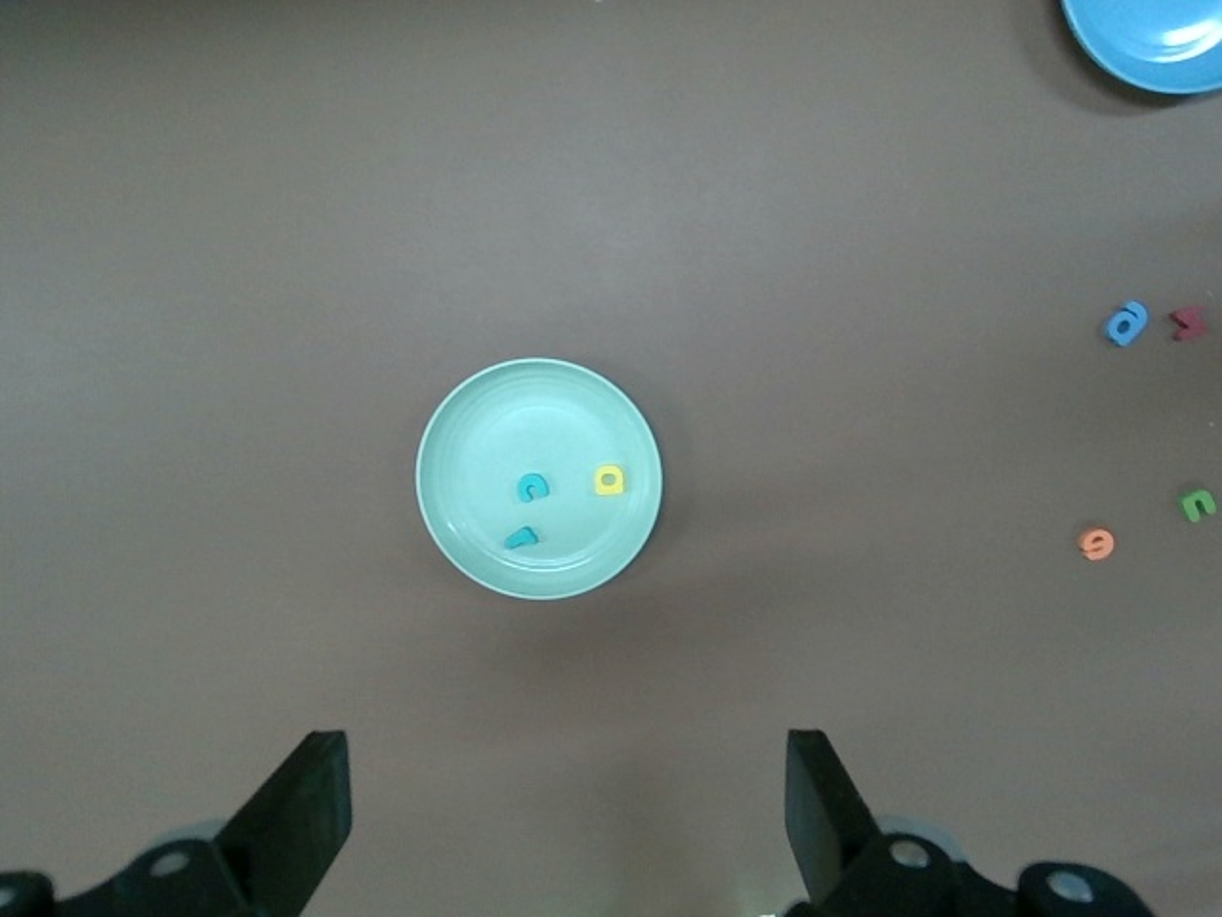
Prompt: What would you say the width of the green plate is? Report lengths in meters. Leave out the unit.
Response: 0.197

